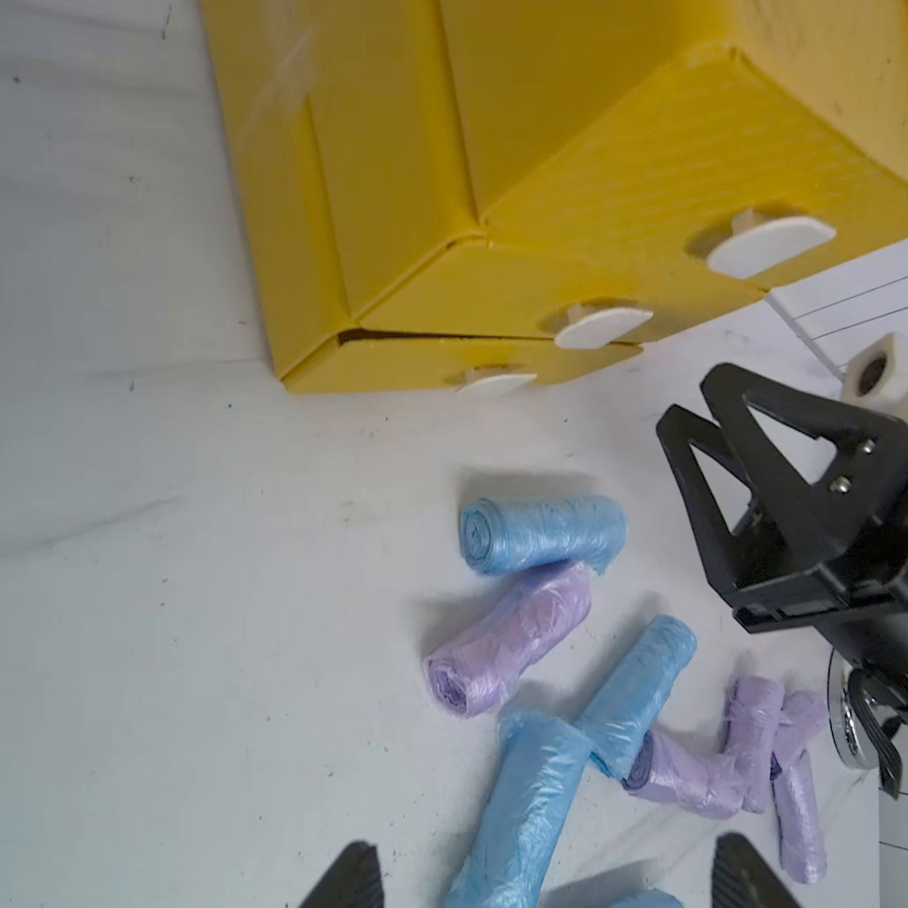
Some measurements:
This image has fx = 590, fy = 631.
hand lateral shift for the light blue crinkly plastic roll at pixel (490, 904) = 1.9cm to the left.
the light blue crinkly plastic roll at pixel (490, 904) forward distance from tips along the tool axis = 11.3cm.
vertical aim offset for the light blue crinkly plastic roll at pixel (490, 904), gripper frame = 19.1cm down.
